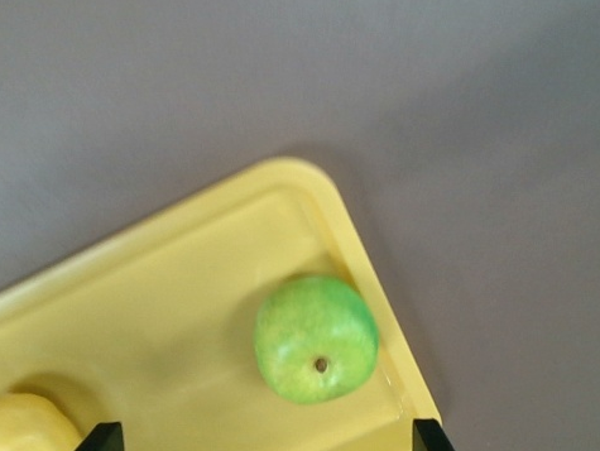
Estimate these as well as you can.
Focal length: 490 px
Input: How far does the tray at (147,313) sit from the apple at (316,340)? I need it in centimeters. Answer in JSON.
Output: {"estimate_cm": 12.7}
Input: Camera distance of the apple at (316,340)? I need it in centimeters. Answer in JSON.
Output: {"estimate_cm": 30.3}
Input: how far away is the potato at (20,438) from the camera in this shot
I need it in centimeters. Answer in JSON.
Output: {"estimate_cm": 31.7}
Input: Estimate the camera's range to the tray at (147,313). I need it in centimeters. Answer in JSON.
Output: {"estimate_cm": 34.7}
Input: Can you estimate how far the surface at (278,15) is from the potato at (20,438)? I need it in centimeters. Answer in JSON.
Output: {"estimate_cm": 32.1}
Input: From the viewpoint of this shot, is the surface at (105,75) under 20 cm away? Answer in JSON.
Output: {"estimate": false}
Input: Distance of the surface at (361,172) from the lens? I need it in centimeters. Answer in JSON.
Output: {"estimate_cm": 33.4}
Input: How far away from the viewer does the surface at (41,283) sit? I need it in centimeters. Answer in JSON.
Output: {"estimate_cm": 31.6}
